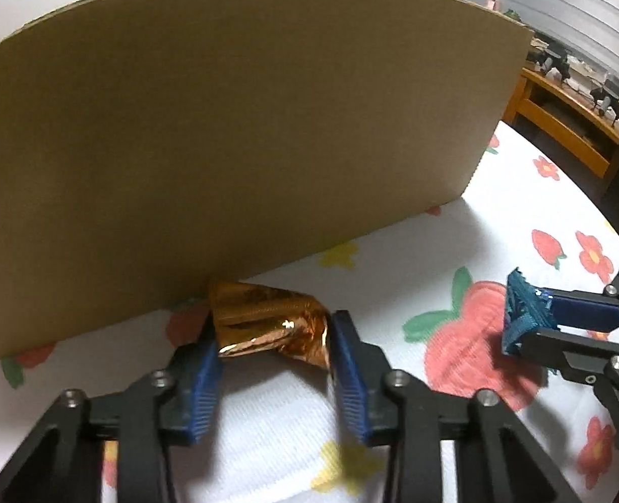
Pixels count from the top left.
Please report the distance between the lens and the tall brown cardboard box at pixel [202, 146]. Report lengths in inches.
I'd say 2.9 inches.
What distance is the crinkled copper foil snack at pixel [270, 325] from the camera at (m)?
Estimated at 0.110 meters.
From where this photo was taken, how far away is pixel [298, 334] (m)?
Roughly 0.113 meters from the viewpoint.
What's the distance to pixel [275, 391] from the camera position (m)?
It's about 0.113 meters away.
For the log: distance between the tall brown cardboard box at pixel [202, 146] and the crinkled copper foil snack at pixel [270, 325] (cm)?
roughly 6.7 centimeters
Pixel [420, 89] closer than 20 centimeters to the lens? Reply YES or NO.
YES
